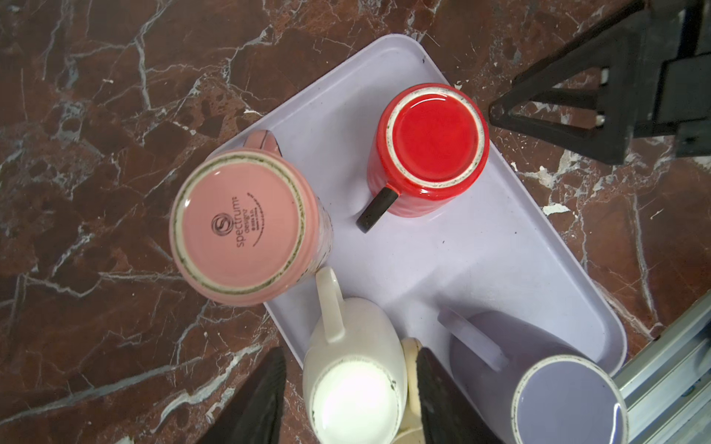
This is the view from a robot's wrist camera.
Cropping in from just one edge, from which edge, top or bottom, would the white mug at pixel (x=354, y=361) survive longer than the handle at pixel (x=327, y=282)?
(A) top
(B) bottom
A
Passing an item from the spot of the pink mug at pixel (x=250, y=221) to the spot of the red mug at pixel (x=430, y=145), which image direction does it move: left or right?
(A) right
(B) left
A
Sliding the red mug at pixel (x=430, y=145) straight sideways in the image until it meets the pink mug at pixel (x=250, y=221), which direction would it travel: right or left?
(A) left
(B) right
A
